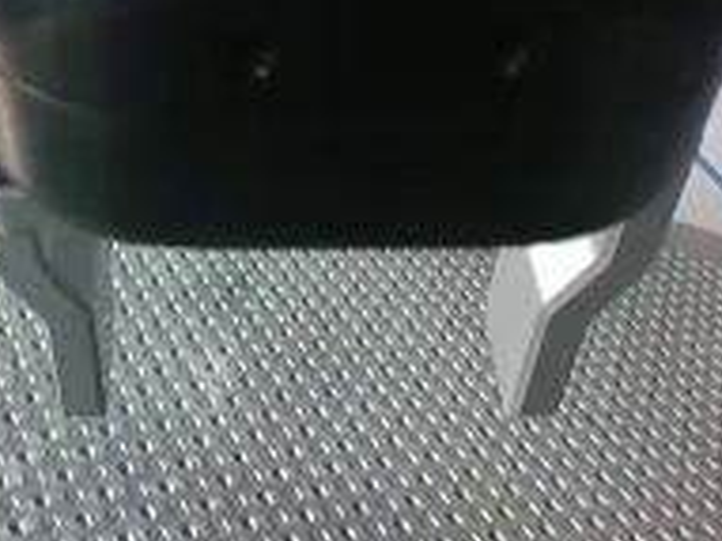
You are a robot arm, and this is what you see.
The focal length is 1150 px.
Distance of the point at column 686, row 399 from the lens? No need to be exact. 0.69 metres
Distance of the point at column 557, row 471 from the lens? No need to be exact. 0.59 metres
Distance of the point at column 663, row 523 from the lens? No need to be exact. 0.57 metres
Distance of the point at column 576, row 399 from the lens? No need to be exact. 0.66 metres
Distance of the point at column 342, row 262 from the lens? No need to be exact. 0.73 metres
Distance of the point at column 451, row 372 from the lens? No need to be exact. 0.65 metres
